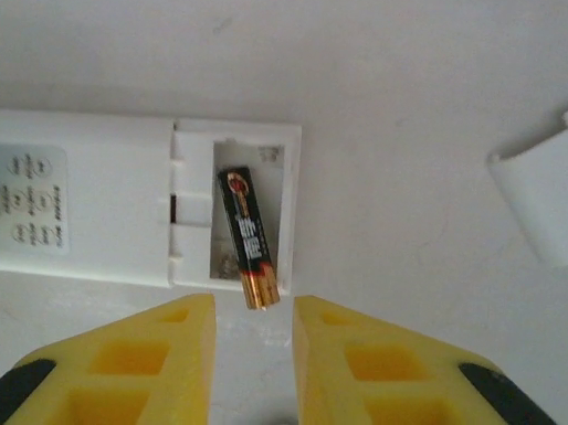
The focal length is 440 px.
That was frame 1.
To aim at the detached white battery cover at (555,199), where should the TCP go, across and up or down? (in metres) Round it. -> The offset is 0.09 m to the right and 0.00 m up.
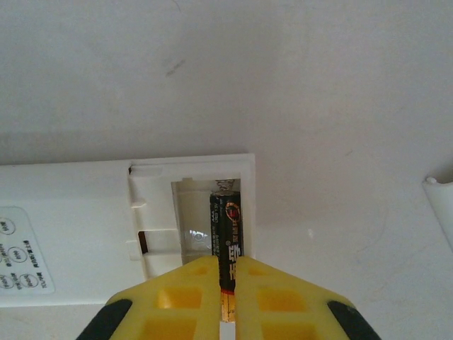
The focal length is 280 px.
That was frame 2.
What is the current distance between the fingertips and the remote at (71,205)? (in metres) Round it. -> About 0.05 m from the remote at (71,205).
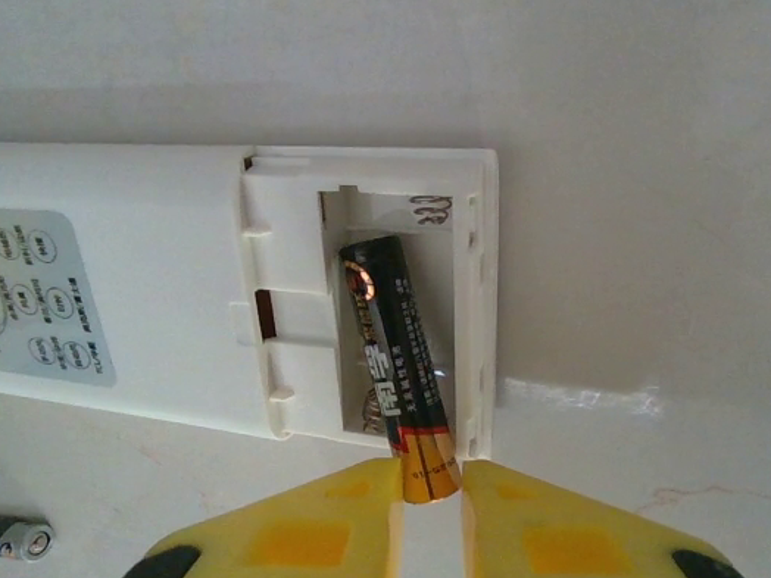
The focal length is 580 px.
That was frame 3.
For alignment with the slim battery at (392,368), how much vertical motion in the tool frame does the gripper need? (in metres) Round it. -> Jog 0.02 m up.
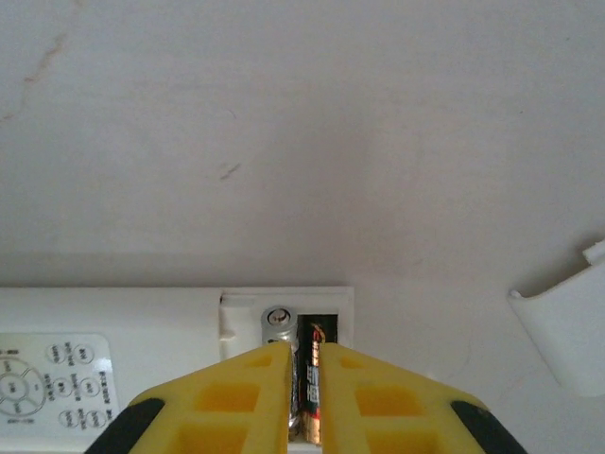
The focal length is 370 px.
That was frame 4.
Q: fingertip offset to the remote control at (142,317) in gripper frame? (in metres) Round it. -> The move is 0.05 m to the left, 0.00 m up and 0.01 m forward.
